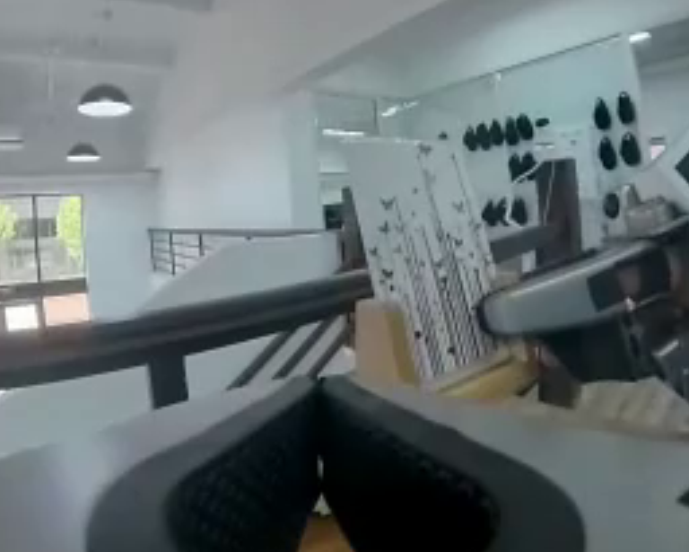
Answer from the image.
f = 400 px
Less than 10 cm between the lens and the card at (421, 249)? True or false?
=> false
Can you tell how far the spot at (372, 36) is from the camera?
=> 226.2 cm
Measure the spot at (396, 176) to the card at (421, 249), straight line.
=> 4.1 cm
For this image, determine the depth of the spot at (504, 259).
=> 136.0 cm
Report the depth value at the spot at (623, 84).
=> 276.8 cm
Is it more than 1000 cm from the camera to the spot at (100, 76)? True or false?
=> false
